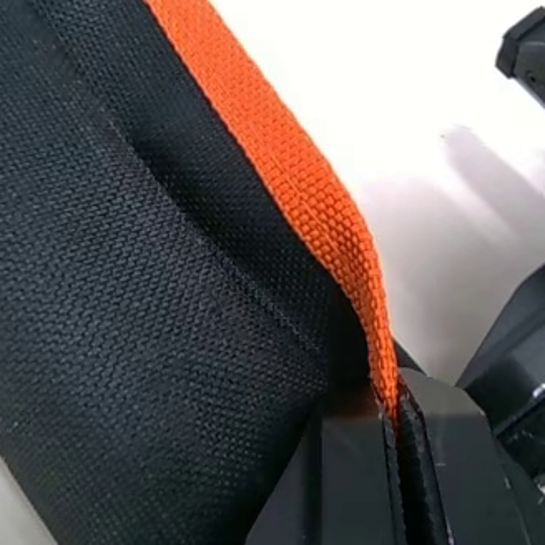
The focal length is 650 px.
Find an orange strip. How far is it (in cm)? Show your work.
Pixel: (278, 148)
Endpoints: (257, 171), (311, 139)
Size in the image = √((311 − 257)² + (171 − 139)²) = 63 px
True size ≈ 1.0 cm
Distance = focal length × true size ÷ size in the image = 650 × 1.0 ÷ 63 = 10.3 cm
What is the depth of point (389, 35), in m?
0.179
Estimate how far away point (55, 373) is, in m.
0.088
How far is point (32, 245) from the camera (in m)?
0.093
